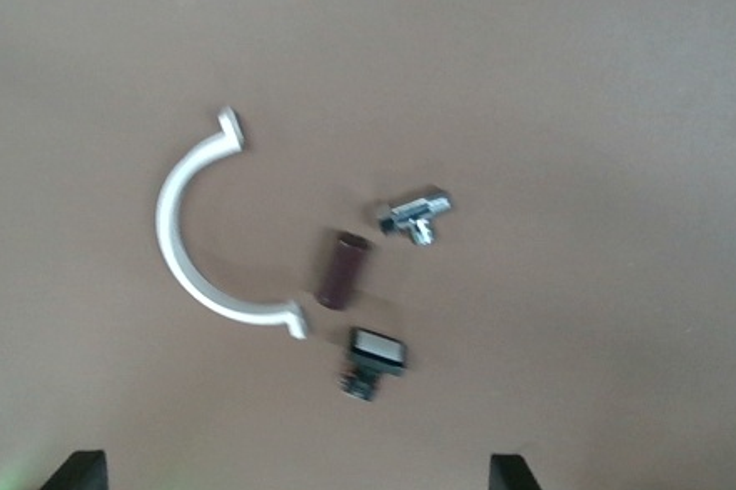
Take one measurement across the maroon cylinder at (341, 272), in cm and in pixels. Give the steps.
Physical size ≈ 6.6 cm
Edge pixels: (328, 308), (356, 235)
Size in the image = sqrt((356 - 328)^2 + (308 - 235)^2) = 78 px
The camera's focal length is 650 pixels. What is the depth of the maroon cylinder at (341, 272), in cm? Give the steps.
Distance = focal length * physical size / size in the image = 650 * 6.6 / 78 = 55.0 cm
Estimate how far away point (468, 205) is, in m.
0.54
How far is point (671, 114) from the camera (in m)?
0.50
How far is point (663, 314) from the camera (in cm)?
56.1
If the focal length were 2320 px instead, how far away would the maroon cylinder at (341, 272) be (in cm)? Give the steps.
Distance = focal length * physical size / size in the image = 2320 * 6.6 / 78 = 196.3 cm
